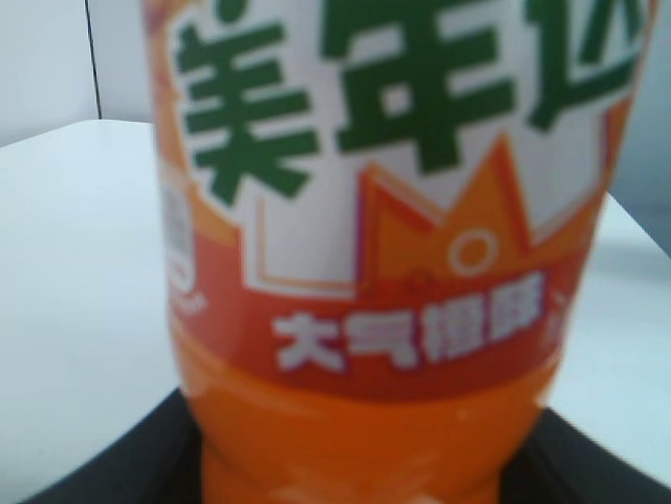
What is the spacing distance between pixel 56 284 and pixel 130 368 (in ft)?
0.296

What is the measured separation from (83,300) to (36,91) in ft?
1.231

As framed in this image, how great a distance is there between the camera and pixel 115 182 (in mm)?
430

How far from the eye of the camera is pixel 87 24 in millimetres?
580

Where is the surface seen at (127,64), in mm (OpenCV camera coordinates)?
(-236, -193, 589)

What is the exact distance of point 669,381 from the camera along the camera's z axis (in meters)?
0.236

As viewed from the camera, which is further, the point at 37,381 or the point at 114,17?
the point at 114,17

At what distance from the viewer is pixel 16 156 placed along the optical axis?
0.466 m

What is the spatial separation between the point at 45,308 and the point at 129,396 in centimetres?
8.7

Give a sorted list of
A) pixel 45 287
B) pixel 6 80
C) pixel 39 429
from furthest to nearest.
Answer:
pixel 6 80
pixel 45 287
pixel 39 429

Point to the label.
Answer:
[398, 179]

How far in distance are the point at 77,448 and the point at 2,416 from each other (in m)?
0.037

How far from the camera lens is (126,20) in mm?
567

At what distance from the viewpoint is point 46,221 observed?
1.173 ft

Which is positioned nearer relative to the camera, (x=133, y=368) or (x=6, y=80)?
(x=133, y=368)

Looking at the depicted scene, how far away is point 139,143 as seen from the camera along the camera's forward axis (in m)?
0.524

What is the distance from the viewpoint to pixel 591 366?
0.244 metres

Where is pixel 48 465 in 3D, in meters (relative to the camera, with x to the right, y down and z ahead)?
(-0.101, 0.081, 0.183)
